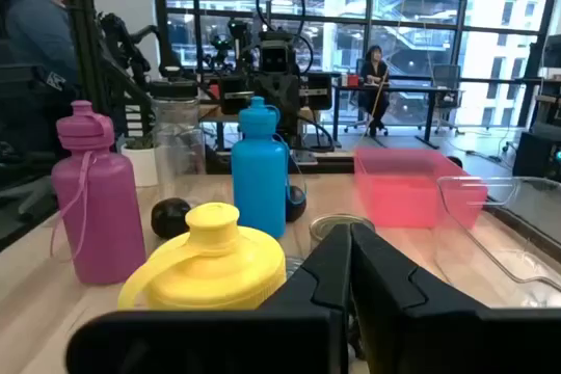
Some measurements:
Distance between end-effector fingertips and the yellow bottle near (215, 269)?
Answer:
about 4.4cm
